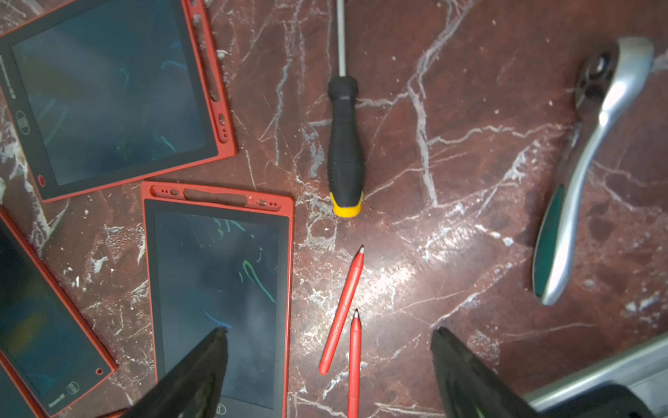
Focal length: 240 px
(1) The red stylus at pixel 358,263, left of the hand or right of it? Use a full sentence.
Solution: The side of the gripper that the red stylus at pixel 358,263 is on is the right.
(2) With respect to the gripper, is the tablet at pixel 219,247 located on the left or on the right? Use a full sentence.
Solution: To line up with the tablet at pixel 219,247, the gripper must shift left.
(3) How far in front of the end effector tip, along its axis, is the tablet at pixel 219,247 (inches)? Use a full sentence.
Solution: The forward offset of the tablet at pixel 219,247 from the gripper's fingertips along the gripper's pointing direction is 4 in.
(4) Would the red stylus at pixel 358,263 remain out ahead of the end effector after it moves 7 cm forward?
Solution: Yep.
